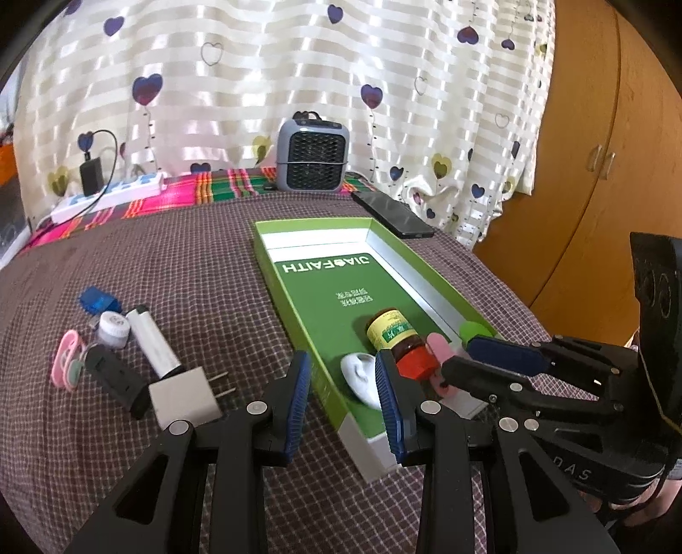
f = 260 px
How much distance separates the camera from the point at (436, 381), in meters?
0.170 metres
Between the point at (366, 434) and the point at (132, 252), what's closest to the camera?
the point at (366, 434)
Which has the larger depth value, the point at (436, 73) or the point at (492, 324)?
the point at (436, 73)
So how far away from us is the point at (213, 259) in this picture, in meters?
0.252 metres
Let me know the depth of the point at (519, 432). (in meters)
0.057 metres
